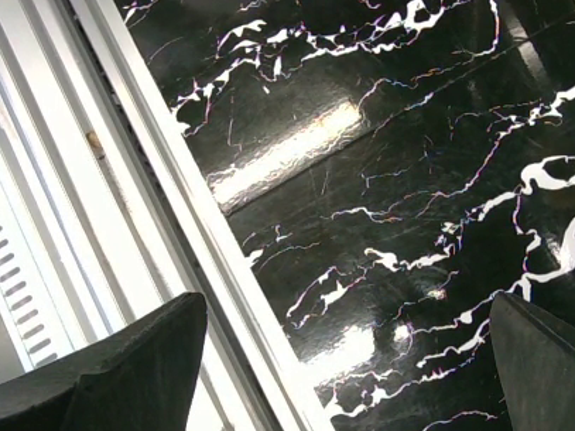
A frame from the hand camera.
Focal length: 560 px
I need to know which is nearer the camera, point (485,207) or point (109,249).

Point (485,207).

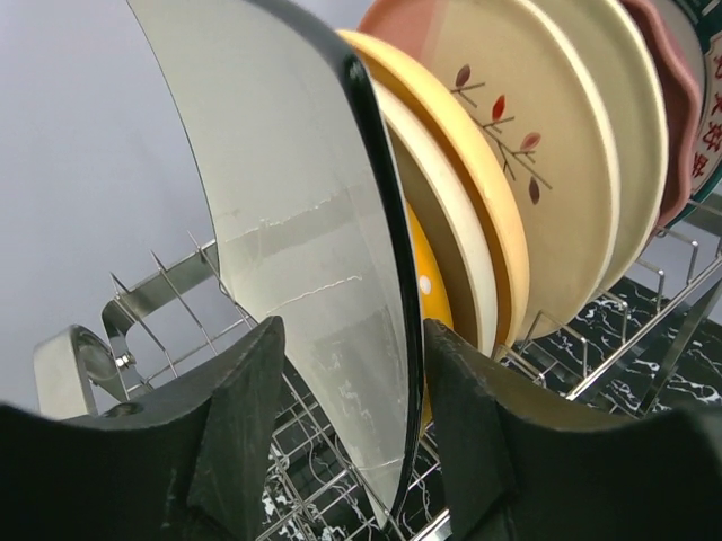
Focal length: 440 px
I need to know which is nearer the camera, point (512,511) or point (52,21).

Point (512,511).

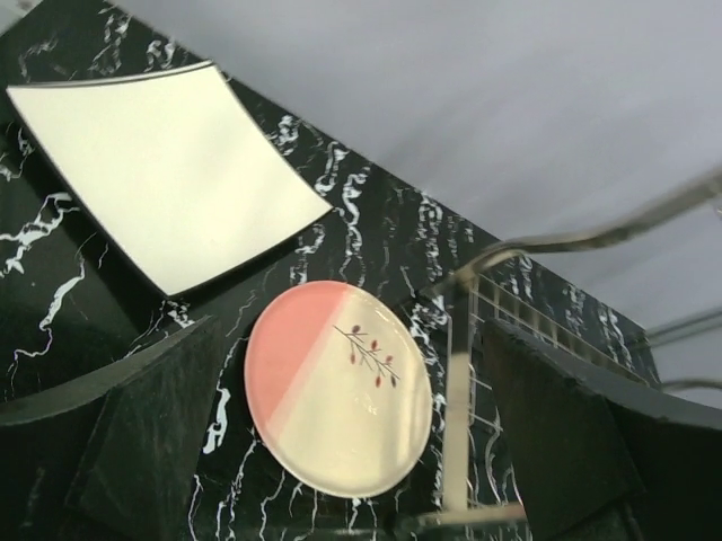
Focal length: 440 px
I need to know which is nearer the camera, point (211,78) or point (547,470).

Point (547,470).

